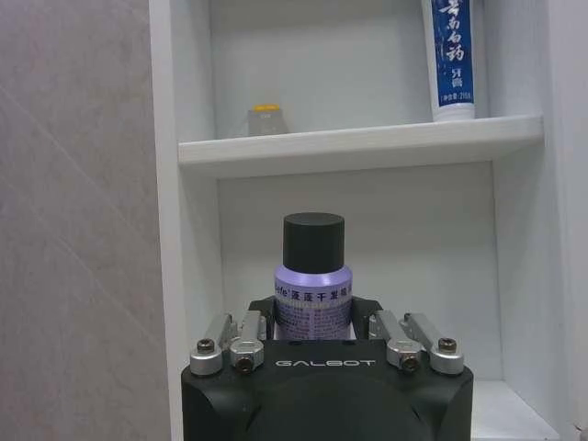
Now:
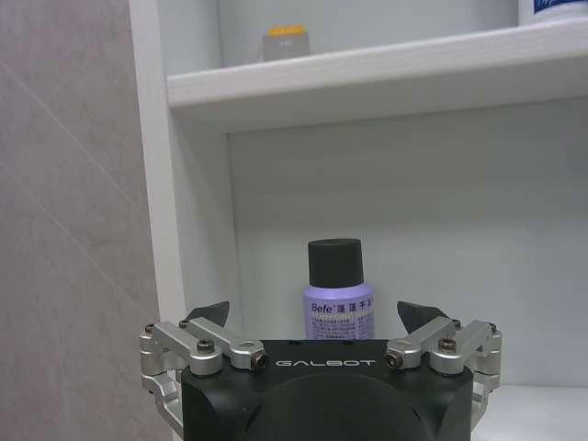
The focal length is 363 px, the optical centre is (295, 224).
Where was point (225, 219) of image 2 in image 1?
[215, 247]
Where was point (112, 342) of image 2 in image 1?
[110, 352]
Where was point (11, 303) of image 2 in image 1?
[19, 318]
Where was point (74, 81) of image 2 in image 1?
[91, 131]
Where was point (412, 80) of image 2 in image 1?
[353, 153]
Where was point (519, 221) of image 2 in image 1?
[441, 253]
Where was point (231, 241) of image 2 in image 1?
[219, 265]
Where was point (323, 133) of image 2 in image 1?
[294, 182]
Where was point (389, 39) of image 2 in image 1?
[344, 113]
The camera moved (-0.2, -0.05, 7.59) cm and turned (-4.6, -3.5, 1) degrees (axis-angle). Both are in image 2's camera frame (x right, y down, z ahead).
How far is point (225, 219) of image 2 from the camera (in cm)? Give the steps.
In image 1: (215, 247)
Lens distortion: small
With the camera's turn undone = (215, 247) rotated by (4.6, 3.5, -1) degrees = (238, 219)
Parallax in x = 238 - 225 = 13 px
Pixels from centre = 238 - 295 = -57 px
Depth = (focal length * move right - pixels from centre * move ahead) / parallax = (363 * (-0.2) - (-57) * 7.59) / 13 = (-72.6 - (-432.63)) / 13 = 360.03 / 13 = 27.7 cm
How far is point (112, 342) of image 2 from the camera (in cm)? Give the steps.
In image 1: (110, 352)
Lens distortion: small
With the camera's turn undone = (110, 352) rotated by (4.6, 3.5, -1) degrees = (143, 320)
Parallax in x = 143 - 112 = 31 px
Pixels from centre = 143 - 295 = -152 px
Depth = (focal length * move right - pixels from centre * move ahead) / parallax = (363 * (-0.2) - (-152) * 7.59) / 31 = (-72.6 - (-1153.68)) / 31 = 1081.08 / 31 = 34.9 cm
